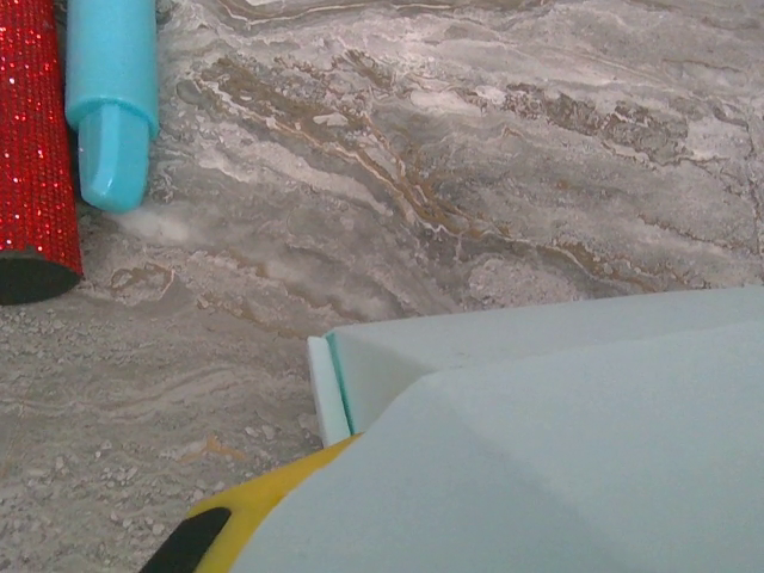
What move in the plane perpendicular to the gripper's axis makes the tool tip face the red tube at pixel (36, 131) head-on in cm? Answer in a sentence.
For the TCP to aim directly at the red tube at pixel (36, 131), the required in-plane correction is 12.3 cm to the left and 5.1 cm up.
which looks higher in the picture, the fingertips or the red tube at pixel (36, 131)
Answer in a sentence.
The red tube at pixel (36, 131) is higher in the picture.
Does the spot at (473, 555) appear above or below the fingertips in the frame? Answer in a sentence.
In the frame, the spot at (473, 555) is below the fingertips.
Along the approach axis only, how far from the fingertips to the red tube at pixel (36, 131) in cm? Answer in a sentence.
Counting only the direction the gripper points, the red tube at pixel (36, 131) is ahead of the jaw tips by 9.6 cm.
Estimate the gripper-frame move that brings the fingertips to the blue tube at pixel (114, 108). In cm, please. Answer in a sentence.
In the tool frame, the offset from the fingertips to the blue tube at pixel (114, 108) is 10.5 cm to the left, 5.7 cm up and 11.6 cm forward.
